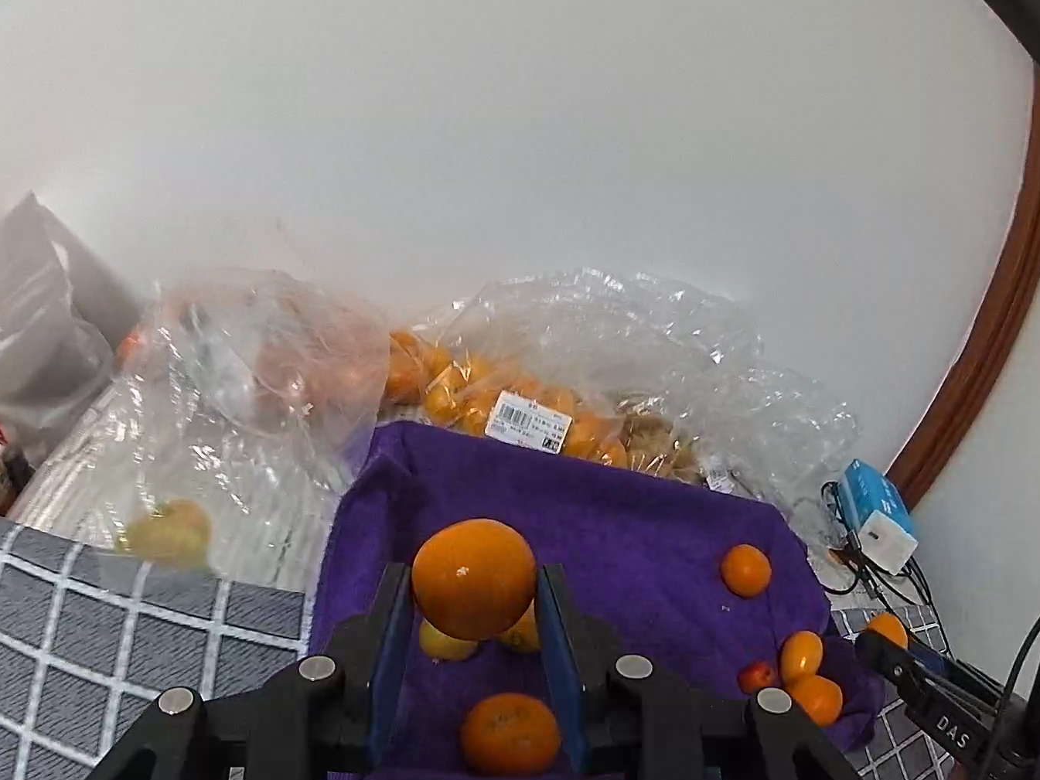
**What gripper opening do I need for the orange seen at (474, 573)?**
3.0 cm

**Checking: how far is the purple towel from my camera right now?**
31.6 cm

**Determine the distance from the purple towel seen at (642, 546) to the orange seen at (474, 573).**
24.3 cm

